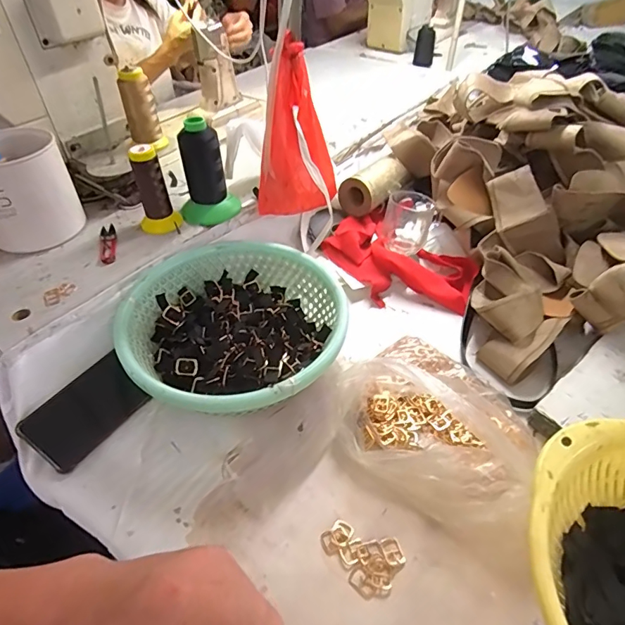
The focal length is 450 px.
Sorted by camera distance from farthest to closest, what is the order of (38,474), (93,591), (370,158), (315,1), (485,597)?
(315,1)
(370,158)
(38,474)
(485,597)
(93,591)

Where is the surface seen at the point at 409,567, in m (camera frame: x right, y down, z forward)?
(0.090, 0.235, 0.417)

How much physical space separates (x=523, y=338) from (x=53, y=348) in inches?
22.42

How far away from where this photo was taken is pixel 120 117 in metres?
0.774

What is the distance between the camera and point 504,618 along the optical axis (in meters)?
0.385

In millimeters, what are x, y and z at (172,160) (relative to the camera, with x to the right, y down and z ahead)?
(-265, -286, 853)

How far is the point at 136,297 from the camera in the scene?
0.571 m

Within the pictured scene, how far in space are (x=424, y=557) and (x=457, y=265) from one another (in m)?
0.425

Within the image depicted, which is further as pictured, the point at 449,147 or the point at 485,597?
the point at 449,147

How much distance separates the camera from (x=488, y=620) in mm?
386

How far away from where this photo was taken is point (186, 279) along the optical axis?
63.0cm

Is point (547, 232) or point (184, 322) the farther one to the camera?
point (547, 232)

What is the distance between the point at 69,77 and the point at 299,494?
0.713 metres

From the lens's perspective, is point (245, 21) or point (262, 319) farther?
point (245, 21)

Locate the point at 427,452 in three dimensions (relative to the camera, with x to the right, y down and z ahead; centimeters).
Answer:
(11.8, 14.3, 46.3)

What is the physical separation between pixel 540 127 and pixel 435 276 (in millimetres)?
249

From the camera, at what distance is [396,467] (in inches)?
18.34

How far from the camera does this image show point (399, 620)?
39.0cm

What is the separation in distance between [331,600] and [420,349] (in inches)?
11.82

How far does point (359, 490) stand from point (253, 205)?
1.518ft

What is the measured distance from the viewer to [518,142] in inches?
27.06

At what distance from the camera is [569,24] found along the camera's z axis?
1.752 m

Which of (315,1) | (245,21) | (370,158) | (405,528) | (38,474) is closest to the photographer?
(405,528)
